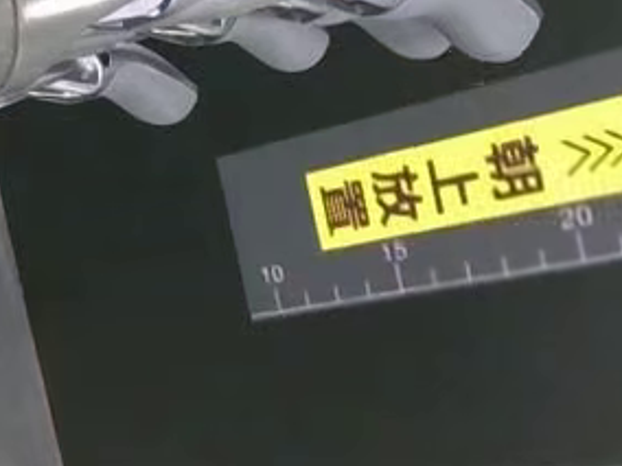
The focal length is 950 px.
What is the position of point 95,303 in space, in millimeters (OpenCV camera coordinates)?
(-70, 23, 306)

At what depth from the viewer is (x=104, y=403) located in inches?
12.22

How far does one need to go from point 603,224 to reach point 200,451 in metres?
0.142

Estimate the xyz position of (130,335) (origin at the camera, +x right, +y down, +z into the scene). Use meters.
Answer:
(-0.058, 0.033, 0.301)

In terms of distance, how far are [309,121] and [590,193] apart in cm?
7.8

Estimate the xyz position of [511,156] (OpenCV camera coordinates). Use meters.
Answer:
(0.049, -0.019, 0.235)

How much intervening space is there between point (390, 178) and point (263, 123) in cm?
4.2

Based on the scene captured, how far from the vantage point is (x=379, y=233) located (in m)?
0.254

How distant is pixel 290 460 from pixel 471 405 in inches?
2.38

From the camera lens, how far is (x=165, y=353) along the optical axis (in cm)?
29.5

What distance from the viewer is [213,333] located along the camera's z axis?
0.935ft

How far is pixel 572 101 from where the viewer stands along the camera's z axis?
0.226 m

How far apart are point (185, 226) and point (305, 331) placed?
1.96 inches

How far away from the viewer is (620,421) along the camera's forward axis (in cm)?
22.9

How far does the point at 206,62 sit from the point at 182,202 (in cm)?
4.2

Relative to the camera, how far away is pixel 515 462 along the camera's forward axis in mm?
244

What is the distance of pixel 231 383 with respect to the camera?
28.4 centimetres

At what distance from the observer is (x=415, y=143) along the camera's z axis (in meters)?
0.247
